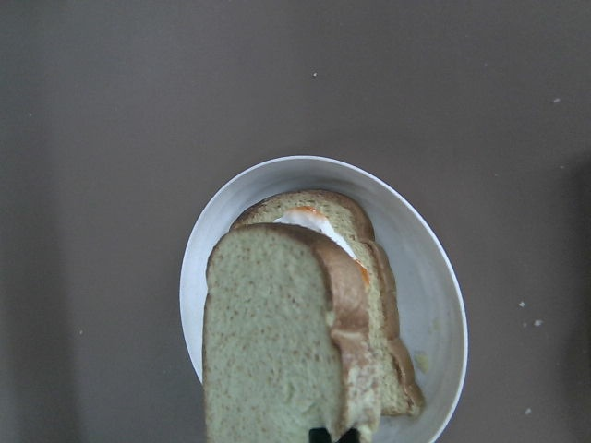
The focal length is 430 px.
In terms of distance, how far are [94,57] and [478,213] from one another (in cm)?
35.9

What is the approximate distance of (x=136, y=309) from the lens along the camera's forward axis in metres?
0.388

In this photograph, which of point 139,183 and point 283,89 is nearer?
point 283,89

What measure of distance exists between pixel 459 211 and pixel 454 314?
5.7 centimetres

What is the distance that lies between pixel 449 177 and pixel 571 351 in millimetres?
108

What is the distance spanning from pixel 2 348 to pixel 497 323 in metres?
0.563

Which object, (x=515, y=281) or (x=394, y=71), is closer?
(x=515, y=281)

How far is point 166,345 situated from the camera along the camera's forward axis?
371 millimetres

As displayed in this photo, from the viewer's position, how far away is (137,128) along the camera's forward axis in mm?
371

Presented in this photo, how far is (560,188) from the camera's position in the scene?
21.5 cm

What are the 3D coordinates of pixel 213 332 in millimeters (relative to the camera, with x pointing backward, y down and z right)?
(-159, 42, -31)

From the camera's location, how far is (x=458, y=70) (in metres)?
0.236

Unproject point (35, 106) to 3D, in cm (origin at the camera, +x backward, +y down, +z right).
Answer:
(-44.9, -12.0, -27.5)

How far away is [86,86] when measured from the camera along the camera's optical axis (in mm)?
403

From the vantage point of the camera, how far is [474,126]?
0.766 ft

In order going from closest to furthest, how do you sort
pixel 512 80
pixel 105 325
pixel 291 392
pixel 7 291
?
1. pixel 291 392
2. pixel 512 80
3. pixel 105 325
4. pixel 7 291

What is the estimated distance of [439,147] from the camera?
24.4cm

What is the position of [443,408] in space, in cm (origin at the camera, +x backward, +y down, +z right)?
(-23.5, 10.4, 8.1)

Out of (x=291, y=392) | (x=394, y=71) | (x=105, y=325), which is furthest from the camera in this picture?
(x=105, y=325)

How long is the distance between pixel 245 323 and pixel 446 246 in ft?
0.472

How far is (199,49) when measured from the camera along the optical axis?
1.080 ft

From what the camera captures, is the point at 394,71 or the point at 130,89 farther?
the point at 130,89

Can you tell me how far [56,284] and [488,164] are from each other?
0.432 m
